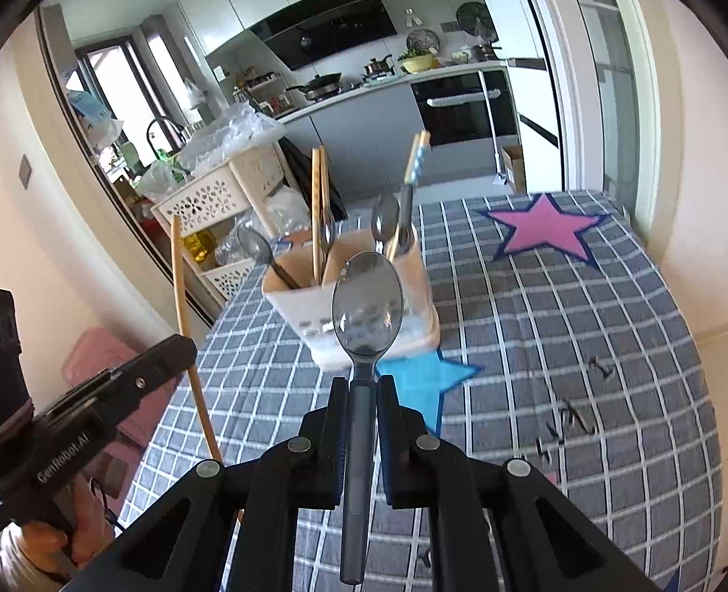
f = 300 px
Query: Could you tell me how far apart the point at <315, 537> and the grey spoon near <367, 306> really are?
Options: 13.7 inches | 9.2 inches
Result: 9.2 inches
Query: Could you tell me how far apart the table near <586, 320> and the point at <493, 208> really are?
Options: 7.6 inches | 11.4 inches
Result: 11.4 inches
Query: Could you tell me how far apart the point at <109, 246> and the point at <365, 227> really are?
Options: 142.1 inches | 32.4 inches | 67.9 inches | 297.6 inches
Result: 32.4 inches
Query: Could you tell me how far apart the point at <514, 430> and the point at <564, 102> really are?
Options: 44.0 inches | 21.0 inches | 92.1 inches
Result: 21.0 inches
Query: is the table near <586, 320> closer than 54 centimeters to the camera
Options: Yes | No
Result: Yes
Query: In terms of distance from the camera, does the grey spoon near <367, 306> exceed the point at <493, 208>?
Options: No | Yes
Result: No
